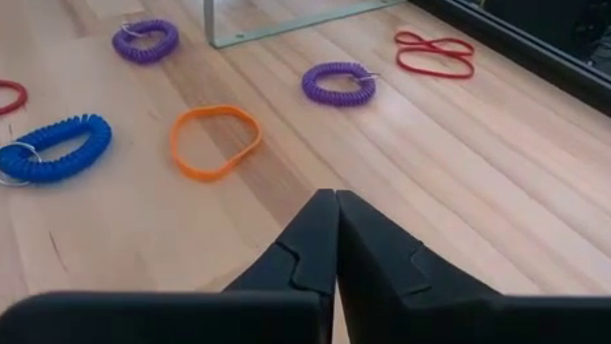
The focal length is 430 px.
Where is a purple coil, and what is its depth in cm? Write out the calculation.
Location: (340, 98)
Opposite edges: (302, 85), (375, 85)
Size in pixels = 375 − 302 = 73 px
Real size ≈ 5.4 cm
Depth = focal length × real size / size in pixels = 430 × 5.4 / 73 = 31.8 cm
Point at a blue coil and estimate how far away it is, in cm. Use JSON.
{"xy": [40, 172], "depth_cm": 22.3}
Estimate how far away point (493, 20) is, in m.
0.401
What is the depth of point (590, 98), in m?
0.341
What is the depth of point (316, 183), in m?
0.247
